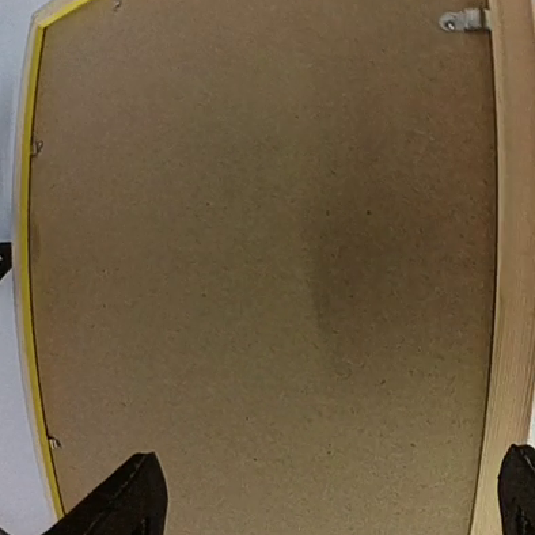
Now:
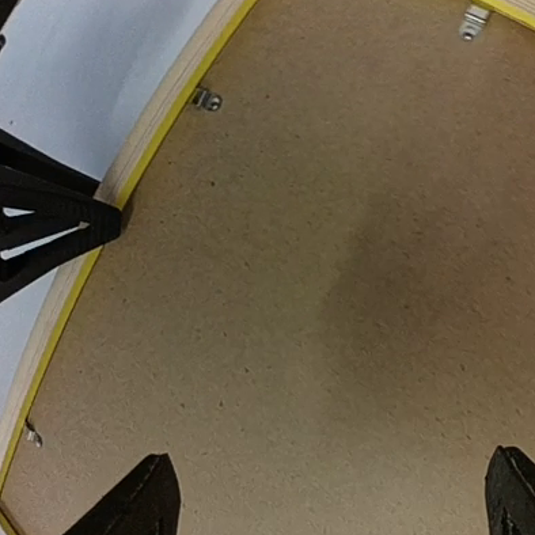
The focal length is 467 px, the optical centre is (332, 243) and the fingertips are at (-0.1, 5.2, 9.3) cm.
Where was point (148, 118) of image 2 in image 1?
[15, 178]
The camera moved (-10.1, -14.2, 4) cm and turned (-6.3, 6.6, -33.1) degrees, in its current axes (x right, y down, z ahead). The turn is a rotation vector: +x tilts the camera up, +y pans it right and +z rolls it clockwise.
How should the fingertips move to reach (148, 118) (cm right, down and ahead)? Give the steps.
Same point in image 1: (15, 178)
Lens distortion: too large to triangulate
Estimated depth ≈ 21.5 cm
Right of the camera ≈ -9.2 cm
Down from the camera ≈ -6.2 cm
Offset = (right, down, depth) - fingertips = (-9.2, -6.2, 21.5) - (-0.1, 5.2, 9.3) = (-9.1, -11.4, 12.2) cm
Is that point where the fingertips would close? no
